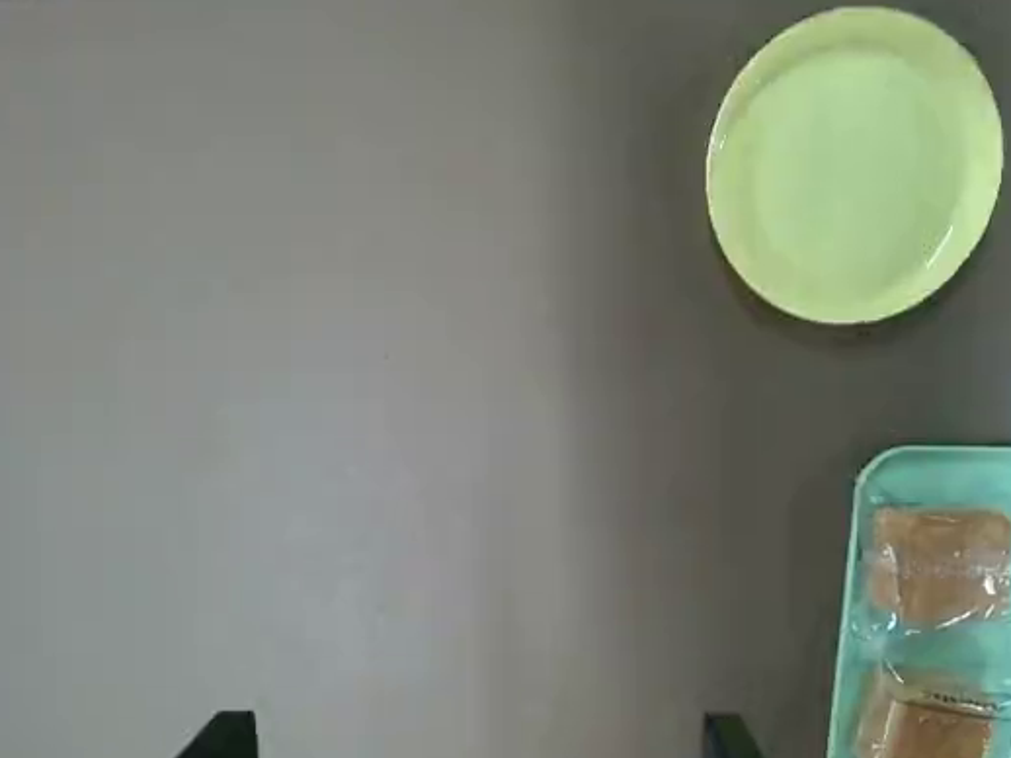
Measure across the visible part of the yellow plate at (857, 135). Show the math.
Actual size ≈ 18.6 cm
Opposite edges: (707, 166), (1002, 166)
Apparent size = 1002 - 707 = 295 px
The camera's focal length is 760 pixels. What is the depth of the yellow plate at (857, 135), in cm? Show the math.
Distance = focal length * actual size / apparent size = 760 * 18.6 / 295 = 47.9 cm
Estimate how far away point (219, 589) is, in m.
0.526
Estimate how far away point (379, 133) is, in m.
0.473
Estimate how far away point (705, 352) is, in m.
0.502
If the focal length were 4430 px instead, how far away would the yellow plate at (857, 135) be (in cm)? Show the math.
Distance = focal length * actual size / apparent size = 4430 * 18.6 / 295 = 279.3 cm
